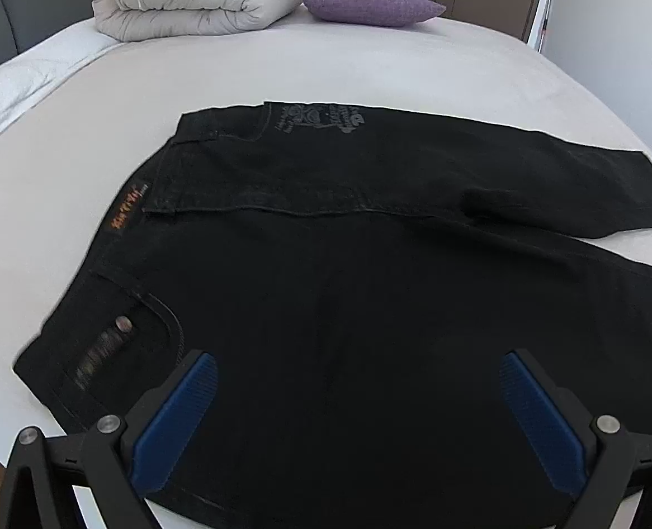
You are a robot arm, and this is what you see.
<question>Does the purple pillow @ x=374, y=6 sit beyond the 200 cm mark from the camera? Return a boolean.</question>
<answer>False</answer>
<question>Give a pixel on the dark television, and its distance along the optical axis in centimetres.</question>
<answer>No dark television in view</answer>
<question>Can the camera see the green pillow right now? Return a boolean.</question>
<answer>False</answer>
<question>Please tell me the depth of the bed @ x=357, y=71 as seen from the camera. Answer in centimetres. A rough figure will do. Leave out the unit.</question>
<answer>57</answer>
